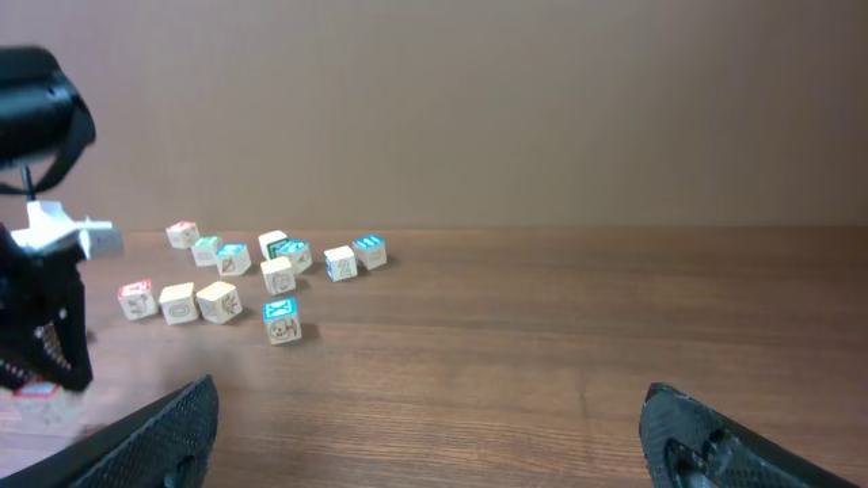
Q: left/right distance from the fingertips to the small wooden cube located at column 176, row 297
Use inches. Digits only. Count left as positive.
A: 10
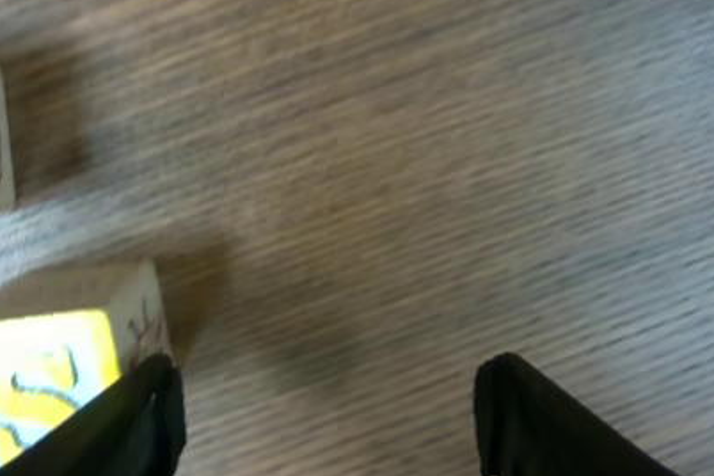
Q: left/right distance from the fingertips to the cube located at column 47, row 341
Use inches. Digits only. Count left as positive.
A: 2
